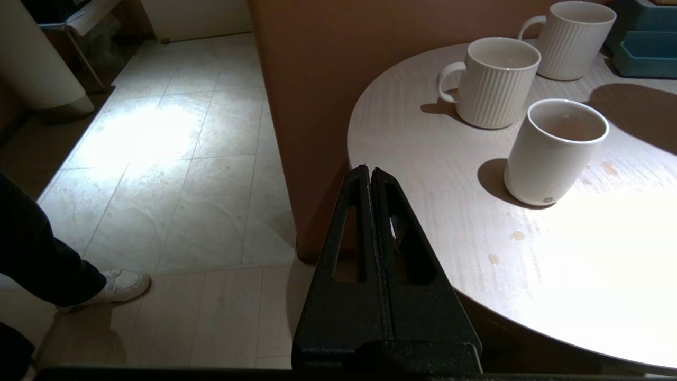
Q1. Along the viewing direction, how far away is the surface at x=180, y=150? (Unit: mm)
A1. 1540 millimetres

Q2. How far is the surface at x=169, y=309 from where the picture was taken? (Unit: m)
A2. 1.072 metres

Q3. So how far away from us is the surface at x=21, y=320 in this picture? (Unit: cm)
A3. 106.7 centimetres

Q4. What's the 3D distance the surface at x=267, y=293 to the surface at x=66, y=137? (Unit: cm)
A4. 131.7 centimetres

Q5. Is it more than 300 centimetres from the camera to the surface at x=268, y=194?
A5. no

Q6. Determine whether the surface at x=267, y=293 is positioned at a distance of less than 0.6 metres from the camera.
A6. no

